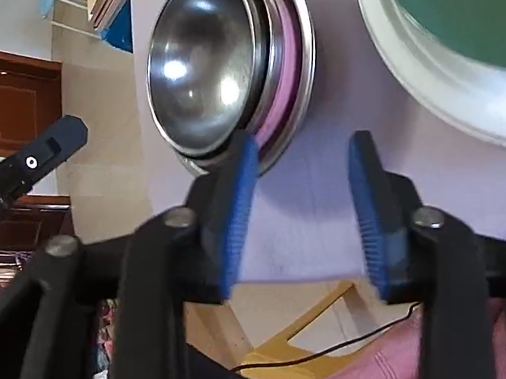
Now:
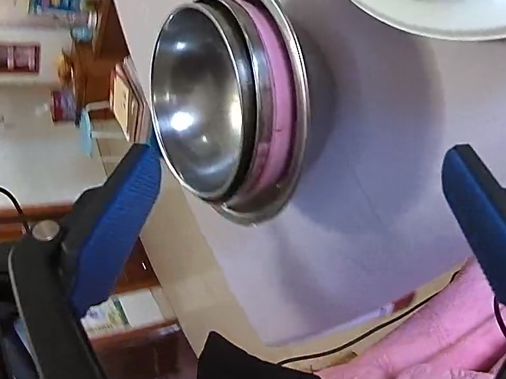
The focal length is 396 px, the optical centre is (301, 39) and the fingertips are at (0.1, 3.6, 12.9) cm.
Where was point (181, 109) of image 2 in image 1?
[177, 60]
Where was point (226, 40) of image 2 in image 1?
[252, 26]
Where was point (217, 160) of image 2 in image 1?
[198, 119]
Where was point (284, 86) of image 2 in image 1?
[289, 82]
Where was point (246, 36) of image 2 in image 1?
[270, 26]
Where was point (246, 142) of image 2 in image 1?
[240, 122]
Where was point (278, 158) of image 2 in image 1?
[261, 141]
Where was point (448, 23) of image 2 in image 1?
[445, 103]
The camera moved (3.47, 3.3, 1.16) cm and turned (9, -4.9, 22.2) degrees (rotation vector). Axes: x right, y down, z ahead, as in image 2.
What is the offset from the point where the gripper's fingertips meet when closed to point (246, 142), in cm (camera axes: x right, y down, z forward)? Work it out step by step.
Match in image 1: (240, 122)
Lens distortion: small
Without the rotation = (240, 122) rotated by (-9, 4.9, -22.2) degrees = (321, 199)
Shift in x = 321 - 246 = 75 px
Pixels from centre = 321 - 301 = 20 px
Depth = (focal length * move right - pixels from centre * move ahead) / shift = (396 * 3.47 - 20 * 1.16) / 75 = (1374.12 - 23.2) / 75 = 1350.92 / 75 = 18.0 cm
Right of the camera = (x - centre x) * depth / focal length = (246 - 301) * 18.0 / 396 = -2.5 cm
Down from the camera = (y - centre y) * depth / focal length = (142 - 39) * 18.0 / 396 = 4.7 cm
Offset = (right, down, depth) - fingertips = (-2.5, 4.7, 18.0) - (0.1, 3.6, 12.9) = (-2.6, 1.1, 5.1) cm
Would the fingertips close on that exact spot? no
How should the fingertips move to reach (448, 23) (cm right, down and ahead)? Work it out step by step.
Match in image 1: (445, 103)
Lens distortion: small
Without the rotation = (445, 103) rotated by (-9, 4.9, -22.2) degrees = (516, 100)
Shift in y = 100 - 23 = 77 px
Pixels from centre = 100 - 39 = 61 px
Depth = (focal length * move down - pixels from centre * move ahead) / shift = (396 * 3.3 - 61 * 1.16) / 77 = (1306.8 - 70.76) / 77 = 1236.04 / 77 = 16.1 cm
Right of the camera: about 6.3 cm
Down from the camera: about -0.7 cm
Offset = (right, down, depth) - fingertips = (6.3, -0.7, 16.1) - (0.1, 3.6, 12.9) = (6.2, -4.3, 3.2) cm
Would the fingertips close on that exact spot? no
